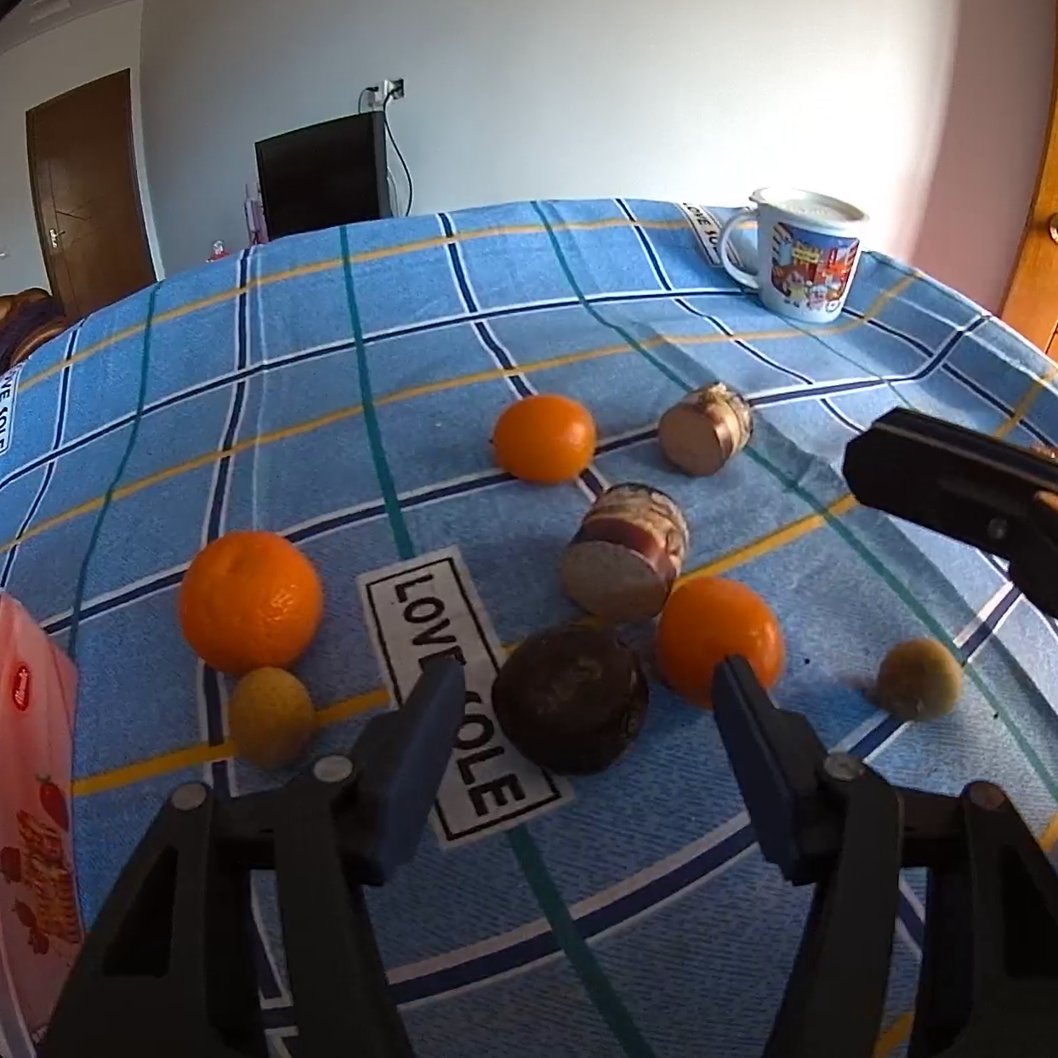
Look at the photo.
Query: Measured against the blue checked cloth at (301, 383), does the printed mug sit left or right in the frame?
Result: right
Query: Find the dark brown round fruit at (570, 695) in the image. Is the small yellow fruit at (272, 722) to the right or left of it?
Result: left
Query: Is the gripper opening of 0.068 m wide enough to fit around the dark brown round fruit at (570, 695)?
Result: yes
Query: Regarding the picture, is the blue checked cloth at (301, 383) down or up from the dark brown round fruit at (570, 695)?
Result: up
